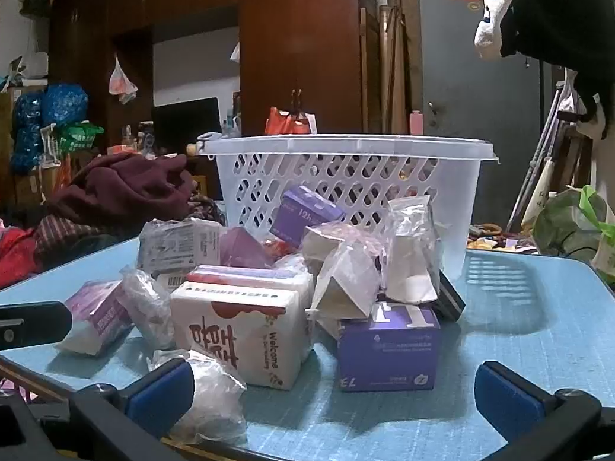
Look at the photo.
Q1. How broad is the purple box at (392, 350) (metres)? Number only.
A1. 0.053

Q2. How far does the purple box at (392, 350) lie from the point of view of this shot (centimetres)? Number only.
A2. 22.4

